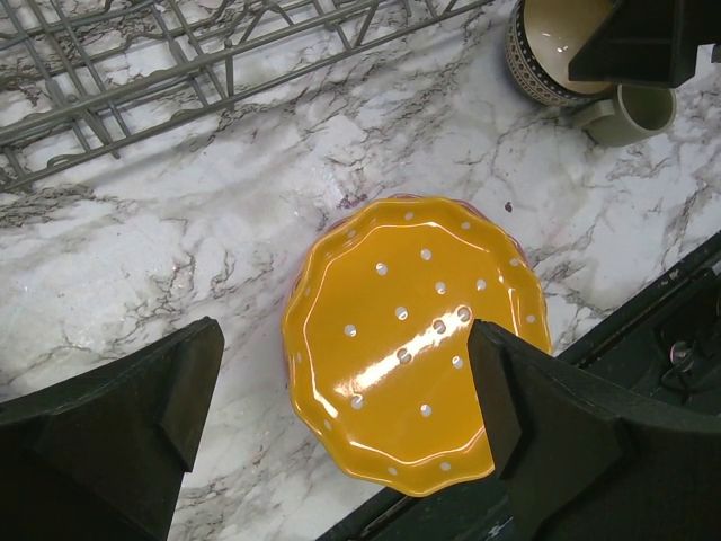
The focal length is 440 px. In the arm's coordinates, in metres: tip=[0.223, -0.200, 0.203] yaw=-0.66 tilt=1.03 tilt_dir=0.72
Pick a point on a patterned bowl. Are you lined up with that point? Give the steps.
Patterned bowl: pixel (391, 290)
Going straight down, the gripper lands at: (290, 332)
Offset right in the picture ≈ 0.071 m
Offset up in the picture ≈ 0.029 m
Picture right, in the arm's axes = (cos(yaw), sin(yaw)) = (cos(-0.66), sin(-0.66)) = (0.790, -0.613)
Picture up, in the arm's axes = (-sin(yaw), cos(yaw)) = (0.613, 0.790)
Move = offset right * picture right + offset up * picture up = 0.071 * (0.790, -0.613) + 0.029 * (0.613, 0.790) = (0.074, -0.021) m
New position = tip + move = (0.223, -0.200) + (0.074, -0.021) = (0.297, -0.221) m
Length of the move = sqrt(0.074^2 + (-0.021)^2) = 0.077 m
Lined up (within 0.02 m)? 0.077 >= 0.02, so no
